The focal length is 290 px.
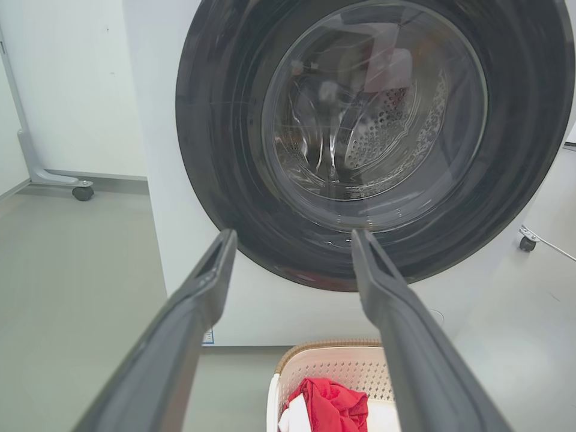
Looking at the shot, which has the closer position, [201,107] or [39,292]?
[201,107]

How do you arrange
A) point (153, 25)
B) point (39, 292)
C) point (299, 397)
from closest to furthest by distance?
point (153, 25) < point (299, 397) < point (39, 292)

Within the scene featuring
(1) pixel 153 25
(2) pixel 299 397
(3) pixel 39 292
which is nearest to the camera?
(1) pixel 153 25

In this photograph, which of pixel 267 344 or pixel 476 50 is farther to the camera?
pixel 267 344

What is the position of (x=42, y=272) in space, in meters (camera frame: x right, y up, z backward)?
(-0.587, -0.135, -0.684)

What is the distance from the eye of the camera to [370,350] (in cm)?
46.5

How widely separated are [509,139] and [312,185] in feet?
0.848

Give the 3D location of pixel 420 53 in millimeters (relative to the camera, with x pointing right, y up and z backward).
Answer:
(151, 185, -333)

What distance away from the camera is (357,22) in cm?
30.5

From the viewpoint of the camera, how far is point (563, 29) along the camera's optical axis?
293mm

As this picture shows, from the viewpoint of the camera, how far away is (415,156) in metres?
0.421

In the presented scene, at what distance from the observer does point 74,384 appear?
47.8 centimetres

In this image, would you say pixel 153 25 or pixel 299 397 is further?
pixel 299 397

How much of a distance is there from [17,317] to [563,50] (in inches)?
38.24

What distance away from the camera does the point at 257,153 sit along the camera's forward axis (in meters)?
0.370

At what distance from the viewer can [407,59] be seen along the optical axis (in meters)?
0.340

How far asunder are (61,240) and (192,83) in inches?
29.35

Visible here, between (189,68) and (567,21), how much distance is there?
0.395 meters

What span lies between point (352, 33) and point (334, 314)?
1.416ft

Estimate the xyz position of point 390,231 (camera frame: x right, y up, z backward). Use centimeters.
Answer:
(15.4, -2.4, -43.8)

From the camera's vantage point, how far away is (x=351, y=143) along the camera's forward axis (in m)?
0.410

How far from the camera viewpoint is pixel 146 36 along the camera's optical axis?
0.309 m

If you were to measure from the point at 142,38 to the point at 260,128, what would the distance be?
152mm
